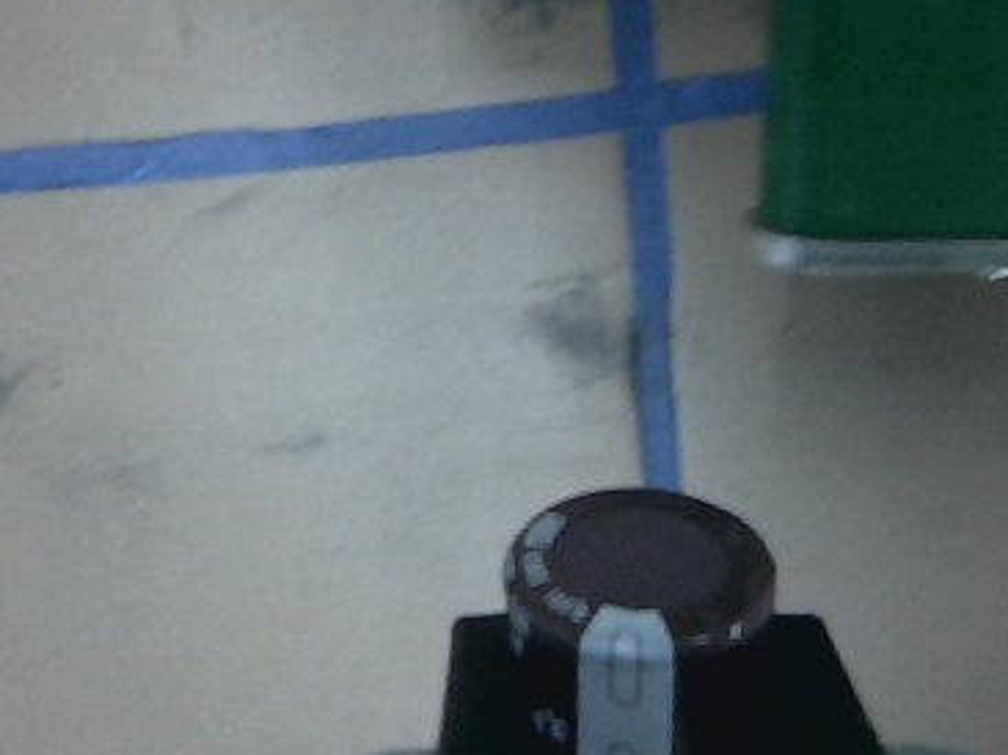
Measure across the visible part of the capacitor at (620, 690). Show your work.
Real size ≈ 2.6 cm
Opposite edges: (521, 690), (767, 690)
Apparent size = 767 - 521 = 246 px
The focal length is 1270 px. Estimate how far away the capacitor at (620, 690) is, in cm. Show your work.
Distance from the camera = focal length * real size / apparent size = 1270 * 2.6 / 246 = 13.4 cm
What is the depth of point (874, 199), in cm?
22.2
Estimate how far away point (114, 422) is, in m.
0.32
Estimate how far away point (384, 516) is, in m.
0.33
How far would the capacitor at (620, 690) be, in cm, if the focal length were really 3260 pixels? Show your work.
Distance from the camera = focal length * real size / apparent size = 3260 * 2.6 / 246 = 34.5 cm
